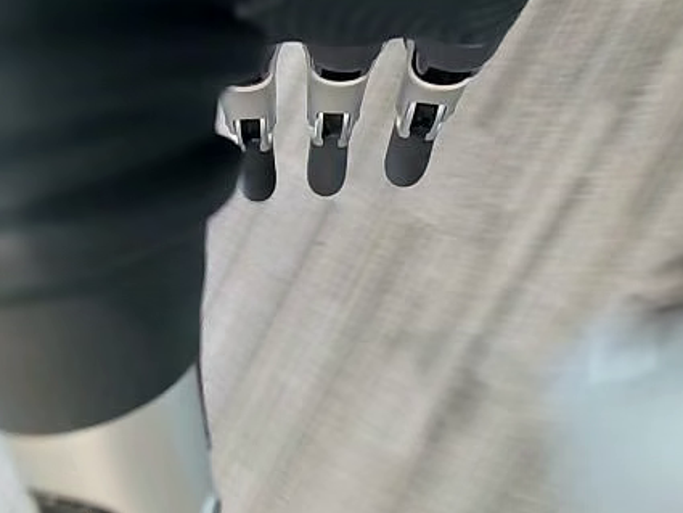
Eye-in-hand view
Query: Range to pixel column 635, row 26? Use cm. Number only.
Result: 51.3
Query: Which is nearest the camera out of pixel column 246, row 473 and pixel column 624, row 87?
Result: pixel column 624, row 87
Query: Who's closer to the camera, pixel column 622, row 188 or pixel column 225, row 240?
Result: pixel column 622, row 188
